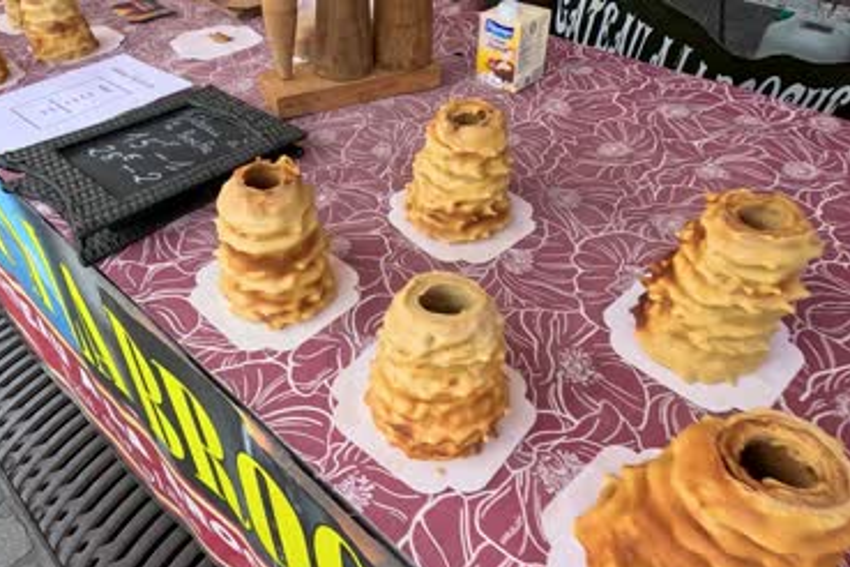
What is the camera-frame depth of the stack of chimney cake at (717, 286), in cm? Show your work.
Edge pixels: (785, 194), (671, 371)
True span parallel to the image plane: about 25.5 cm
Span in the image = sqrt((785 - 671)^2 + (371 - 194)^2) = 211 px
Focal length: about 660 px
Depth = focal length * true span / span in the image = 660 * 25.5 / 211 = 79.8 cm
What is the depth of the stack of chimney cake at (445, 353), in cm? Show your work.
Edge pixels: (437, 271), (437, 459)
True span parallel to the image plane: about 21.1 cm
Span in the image = 459 - 271 = 188 px
Depth = focal length * true span / span in the image = 660 * 21.1 / 188 = 74.1 cm
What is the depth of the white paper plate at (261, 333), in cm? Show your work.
Edge pixels: (187, 301), (360, 294)
True span parallel to the image plane: about 25.6 cm
Span in the image = sqrt((360 - 187)^2 + (301 - 294)^2) = 173 px
Depth = focal length * true span / span in the image = 660 * 25.6 / 173 = 97.7 cm
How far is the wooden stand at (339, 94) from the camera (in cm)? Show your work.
Edge pixels: (260, 96), (442, 76)
True span parallel to the image plane: about 40.1 cm
Span in the image = sqrt((442 - 260)^2 + (96 - 76)^2) = 183 px
Depth = focal length * true span / span in the image = 660 * 40.1 / 183 = 144.6 cm
